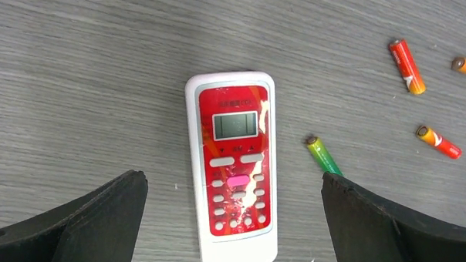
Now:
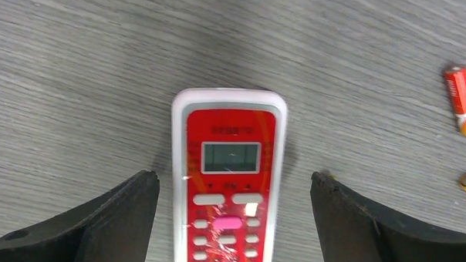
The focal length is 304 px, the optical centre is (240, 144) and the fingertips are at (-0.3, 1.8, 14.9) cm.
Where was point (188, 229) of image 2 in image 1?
[207, 188]
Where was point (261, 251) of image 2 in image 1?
[268, 202]
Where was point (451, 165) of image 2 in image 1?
[408, 120]
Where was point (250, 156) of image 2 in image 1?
[250, 122]
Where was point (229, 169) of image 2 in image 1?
[235, 135]
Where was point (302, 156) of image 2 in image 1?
[290, 123]
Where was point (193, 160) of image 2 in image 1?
[206, 130]
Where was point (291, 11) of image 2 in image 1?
[267, 9]
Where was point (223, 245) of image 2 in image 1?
[237, 200]
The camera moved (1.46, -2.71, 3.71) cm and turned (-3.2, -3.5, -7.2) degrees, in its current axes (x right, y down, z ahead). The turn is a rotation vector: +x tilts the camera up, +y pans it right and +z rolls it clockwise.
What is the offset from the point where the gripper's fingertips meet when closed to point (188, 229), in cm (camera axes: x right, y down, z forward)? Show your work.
In image 1: (207, 188)
Lens distortion: small
Corrected for the turn = (207, 188) rotated by (3.2, 3.5, 7.2) degrees = (222, 167)
Parallax in y = 167 - 229 = -62 px
Pixels from centre = 167 - 144 = 23 px
Depth = (focal length · move down - pixels from centre · move ahead) / parallax = (304 · (-2.71) - 23 · 3.71) / (-62) = (-823.84 - 85.33) / (-62) = -909.17 / (-62) = 14.7 cm
Right of the camera = (x - centre x) · depth / focal length = (188 - 240) · 14.7 / 304 = -2.5 cm
Down from the camera = (y - centre y) · depth / focal length = (229 - 144) · 14.7 / 304 = 4.1 cm
From the fingertips = (right, down, depth) - fingertips = (-2.5, 4.1, 14.7) - (-0.3, 1.8, 14.9) = (-2.2, 2.3, -0.2) cm
If I closed now, would that point be between the fingertips? maybe
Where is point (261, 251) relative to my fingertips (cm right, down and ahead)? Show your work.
In image 1: (268, 202)
Lens distortion: small
Corrected for the turn = (268, 202) rotated by (3.2, 3.5, 7.2) degrees = (280, 189)
Parallax in y = 189 - 251 = -62 px
Pixels from centre = 189 - 144 = 45 px
Depth = (focal length · move down - pixels from centre · move ahead) / parallax = (304 · (-2.71) - 45 · 3.71) / (-62) = (-823.84 - 166.95) / (-62) = -990.79 / (-62) = 16.0 cm
Right of the camera = (x - centre x) · depth / focal length = (261 - 240) · 16.0 / 304 = 1.1 cm
Down from the camera = (y - centre y) · depth / focal length = (251 - 144) · 16.0 / 304 = 5.6 cm
From the fingertips = (right, down, depth) - fingertips = (1.1, 5.6, 16.0) - (-0.3, 1.8, 14.9) = (1.4, 3.8, 1.1) cm
If I closed now, would that point be between the fingertips? no
